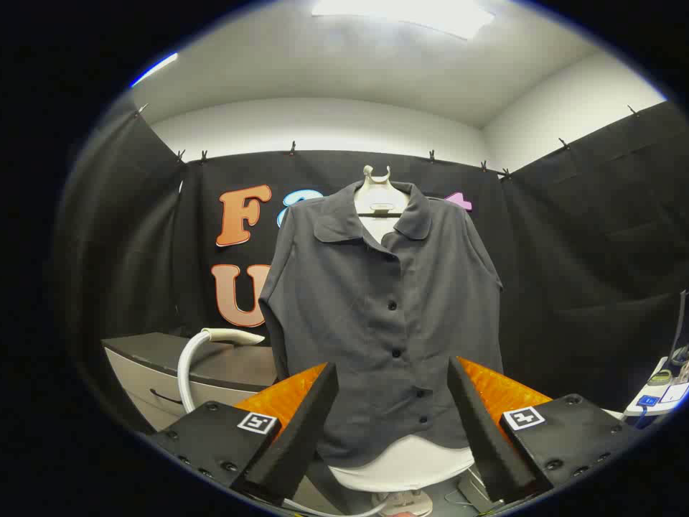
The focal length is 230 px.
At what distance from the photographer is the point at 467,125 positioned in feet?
6.498

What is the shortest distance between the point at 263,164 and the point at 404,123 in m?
1.415

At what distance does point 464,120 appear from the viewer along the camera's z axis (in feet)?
6.426

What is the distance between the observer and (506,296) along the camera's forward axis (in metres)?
1.005

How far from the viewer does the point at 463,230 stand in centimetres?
43.7

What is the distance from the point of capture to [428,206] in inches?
17.72

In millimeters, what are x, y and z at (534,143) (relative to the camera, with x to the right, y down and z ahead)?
(1560, -1208, 1304)

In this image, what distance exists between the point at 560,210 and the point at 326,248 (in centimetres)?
125.2

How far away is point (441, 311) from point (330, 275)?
212 mm

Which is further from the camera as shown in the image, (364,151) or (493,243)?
(364,151)

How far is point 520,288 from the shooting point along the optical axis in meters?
1.020

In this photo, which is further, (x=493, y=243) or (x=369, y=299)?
(x=493, y=243)

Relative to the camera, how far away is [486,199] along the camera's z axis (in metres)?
1.141

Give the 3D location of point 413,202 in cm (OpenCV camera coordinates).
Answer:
(13.4, -13.2, 44.8)

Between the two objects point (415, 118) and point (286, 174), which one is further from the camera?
point (415, 118)

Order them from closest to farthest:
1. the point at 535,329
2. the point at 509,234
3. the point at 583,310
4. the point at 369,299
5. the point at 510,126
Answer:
the point at 369,299 < the point at 583,310 < the point at 535,329 < the point at 509,234 < the point at 510,126

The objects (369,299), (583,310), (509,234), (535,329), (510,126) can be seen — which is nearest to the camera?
(369,299)

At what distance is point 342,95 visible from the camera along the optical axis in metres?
1.785

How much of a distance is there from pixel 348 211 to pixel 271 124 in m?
1.689

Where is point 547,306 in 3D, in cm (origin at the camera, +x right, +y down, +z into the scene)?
(102.4, 27.8, 84.5)

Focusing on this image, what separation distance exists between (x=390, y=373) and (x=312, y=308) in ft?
0.603

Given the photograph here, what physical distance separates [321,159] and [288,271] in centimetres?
100.9

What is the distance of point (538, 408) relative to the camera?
0.155ft
